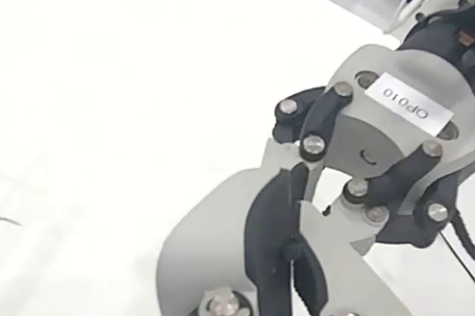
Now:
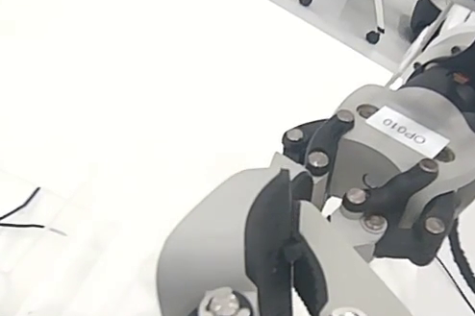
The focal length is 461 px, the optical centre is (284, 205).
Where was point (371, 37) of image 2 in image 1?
out of view
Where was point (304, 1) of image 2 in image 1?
out of view
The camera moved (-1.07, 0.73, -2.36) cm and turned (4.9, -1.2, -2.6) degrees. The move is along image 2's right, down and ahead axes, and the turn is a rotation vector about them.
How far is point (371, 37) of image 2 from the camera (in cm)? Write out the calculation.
In image 1: out of view, so can't triangulate
Depth by eye ~ 247.1 cm
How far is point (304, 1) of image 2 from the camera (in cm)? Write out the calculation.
In image 1: out of view, so can't triangulate
Depth by eye ~ 247.9 cm
